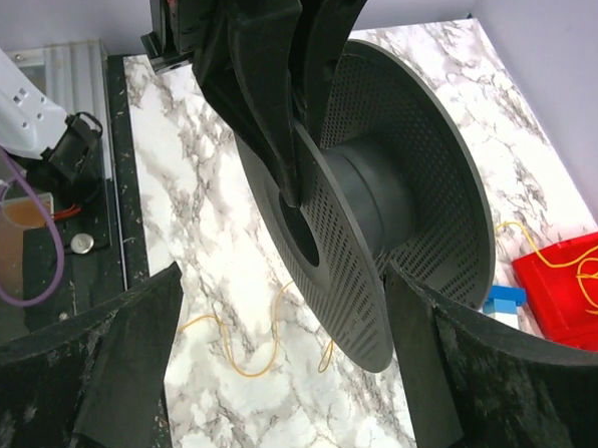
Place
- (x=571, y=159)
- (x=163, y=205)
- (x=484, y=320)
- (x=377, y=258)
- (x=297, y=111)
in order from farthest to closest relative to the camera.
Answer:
(x=571, y=159) → (x=163, y=205) → (x=377, y=258) → (x=297, y=111) → (x=484, y=320)

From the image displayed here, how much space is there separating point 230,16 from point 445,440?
0.123m

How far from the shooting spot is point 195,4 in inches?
4.53

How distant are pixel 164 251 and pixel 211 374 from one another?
0.596ft

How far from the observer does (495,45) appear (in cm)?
79.6

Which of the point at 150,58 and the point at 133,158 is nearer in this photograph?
the point at 150,58

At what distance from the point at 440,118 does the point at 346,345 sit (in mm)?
158

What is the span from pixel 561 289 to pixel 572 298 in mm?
19

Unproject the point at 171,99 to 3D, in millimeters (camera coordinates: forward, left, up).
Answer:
(659, 215, 209)

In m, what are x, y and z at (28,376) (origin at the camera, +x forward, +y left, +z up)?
(0.065, 0.045, -0.025)

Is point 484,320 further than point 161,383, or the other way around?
point 161,383

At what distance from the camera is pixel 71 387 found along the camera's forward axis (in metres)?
0.077

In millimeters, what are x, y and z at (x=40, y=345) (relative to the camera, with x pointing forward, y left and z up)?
(78, 52, -24)

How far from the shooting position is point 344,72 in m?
0.239

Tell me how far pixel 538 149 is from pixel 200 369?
0.668 metres

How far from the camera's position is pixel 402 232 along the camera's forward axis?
0.243 m

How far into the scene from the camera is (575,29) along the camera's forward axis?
630 mm

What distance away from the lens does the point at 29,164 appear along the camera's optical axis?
44.0 cm

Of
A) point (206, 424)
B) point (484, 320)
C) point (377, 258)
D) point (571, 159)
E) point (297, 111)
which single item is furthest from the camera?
point (571, 159)

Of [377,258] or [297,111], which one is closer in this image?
[297,111]

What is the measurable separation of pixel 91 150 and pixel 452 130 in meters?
0.453

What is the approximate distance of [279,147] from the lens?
17.6 cm

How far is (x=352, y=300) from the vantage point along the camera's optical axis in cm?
20.7
